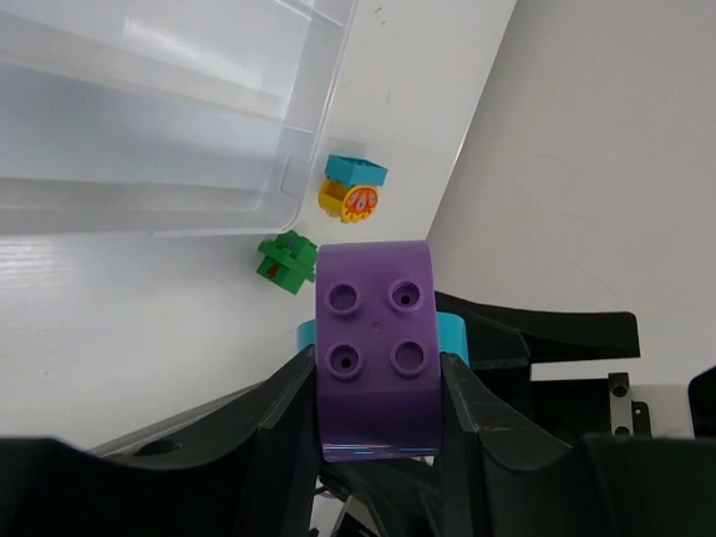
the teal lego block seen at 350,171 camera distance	46.7 cm
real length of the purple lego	6.0 cm
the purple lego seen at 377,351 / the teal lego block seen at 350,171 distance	37.0 cm
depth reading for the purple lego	12.7 cm
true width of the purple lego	3.2 cm
